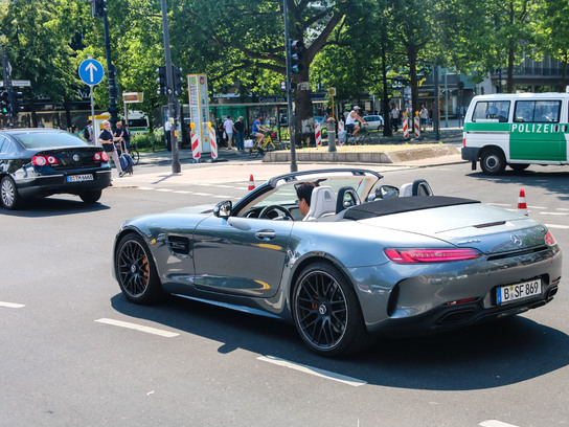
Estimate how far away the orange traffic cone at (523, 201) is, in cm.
995.3
